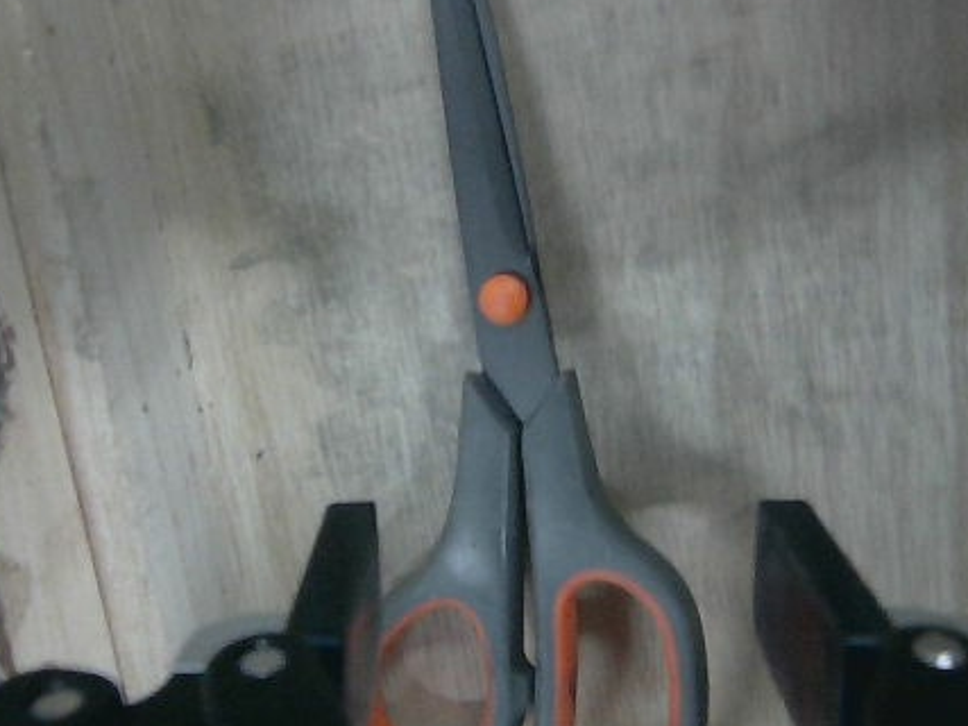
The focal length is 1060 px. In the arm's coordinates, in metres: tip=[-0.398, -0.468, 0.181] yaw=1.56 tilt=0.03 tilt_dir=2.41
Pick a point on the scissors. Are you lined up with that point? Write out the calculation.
Scissors: at (502, 300)
Where the gripper would land: (553, 437)
Offset right in the image ≈ -0.010 m
Offset up in the image ≈ 0.027 m
Image right, in the arm's axes = (cos(yaw), sin(yaw)) = (cos(1.56), sin(1.56)) = (0.011, 1.000)
Image up, in the arm's axes = (-sin(yaw), cos(yaw)) = (-1.000, 0.011)
Move = offset right × image right + offset up × image up = -0.010 × (0.011, 1.000) + 0.027 × (-1.000, 0.011) = (-0.027, -0.010) m
Target = tip + move = (-0.398, -0.468) + (-0.027, -0.010) = (-0.425, -0.478) m
Length of the move = √((-0.027)² + (-0.010)²) = 0.029 m
Lined up (within 0.02 m)? 0.029 ≥ 0.02, so no
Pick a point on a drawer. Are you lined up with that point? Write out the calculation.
Drawer: at (882, 153)
Where the gripper would land: (553, 437)
Offset right in the image ≈ 0.066 m
Offset up in the image ≈ 0.054 m
Image right, in the arm's axes = (cos(yaw), sin(yaw)) = (cos(1.56), sin(1.56)) = (0.011, 1.000)
Image up, in the arm's axes = (-sin(yaw), cos(yaw)) = (-1.000, 0.011)
Move = offset right × image right + offset up × image up = 0.066 × (0.011, 1.000) + 0.054 × (-1.000, 0.011) = (-0.053, 0.067) m
Target = tip + move = (-0.398, -0.468) + (-0.053, 0.067) = (-0.451, -0.401) m
Length of the move = √((-0.053)² + 0.067²) = 0.085 m
Lined up (within 0.02 m)? 0.085 ≥ 0.02, so no
